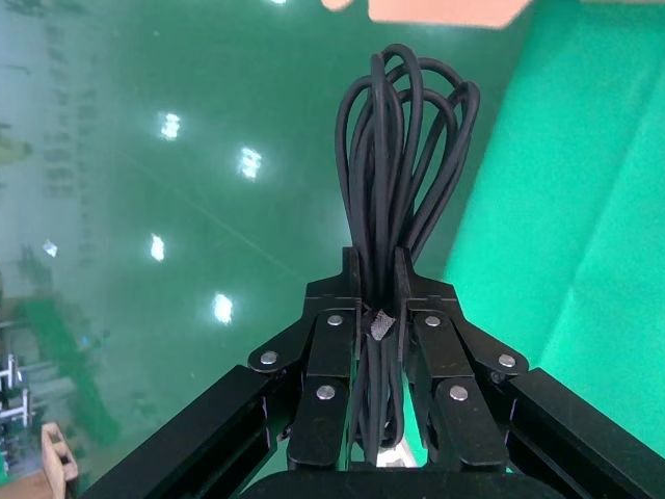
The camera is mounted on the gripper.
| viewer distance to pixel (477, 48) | 0.405 m. |
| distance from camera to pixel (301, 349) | 0.113 m. |
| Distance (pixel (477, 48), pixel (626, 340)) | 0.281 m. |
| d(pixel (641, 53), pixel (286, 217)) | 0.421 m. |
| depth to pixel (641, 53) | 0.323 m. |
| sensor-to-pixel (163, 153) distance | 0.821 m. |
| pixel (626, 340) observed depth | 0.348 m. |
